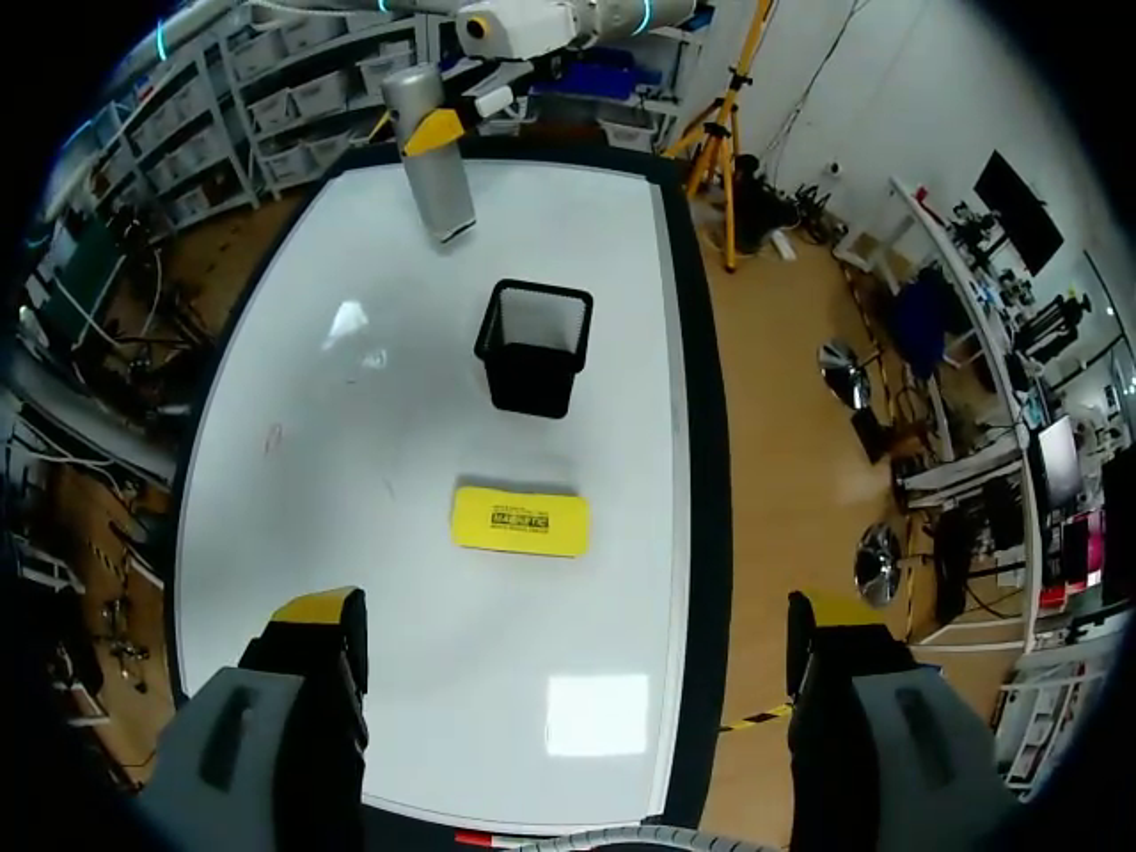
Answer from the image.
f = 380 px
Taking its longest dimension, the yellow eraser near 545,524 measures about one hundred seven millimetres.
